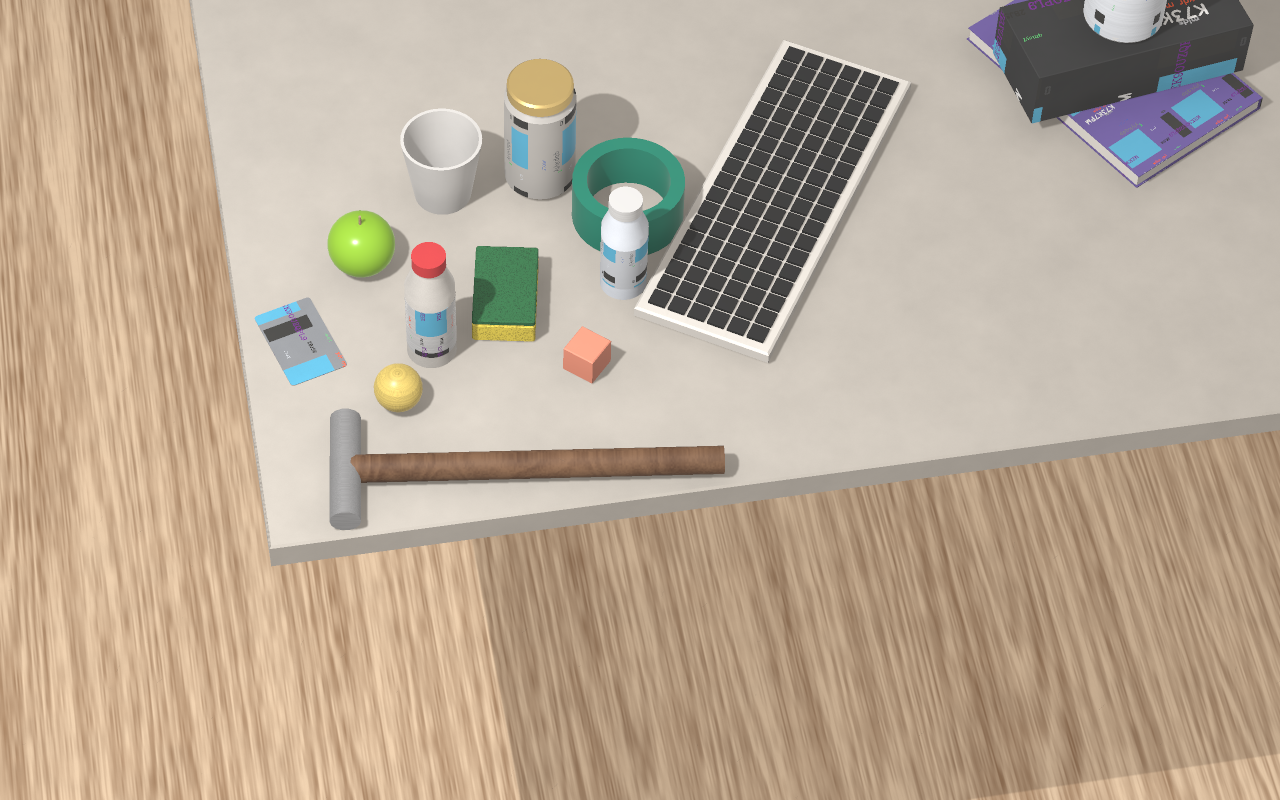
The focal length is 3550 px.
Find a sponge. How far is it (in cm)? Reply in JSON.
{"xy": [505, 293], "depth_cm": 315.3}
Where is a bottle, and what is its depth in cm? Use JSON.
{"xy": [430, 307], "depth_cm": 306.9}
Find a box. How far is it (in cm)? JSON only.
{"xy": [1107, 70], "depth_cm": 328.1}
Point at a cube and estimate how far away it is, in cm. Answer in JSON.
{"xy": [587, 354], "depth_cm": 311.3}
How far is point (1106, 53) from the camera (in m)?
3.276
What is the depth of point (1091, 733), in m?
3.939
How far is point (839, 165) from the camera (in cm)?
326.9
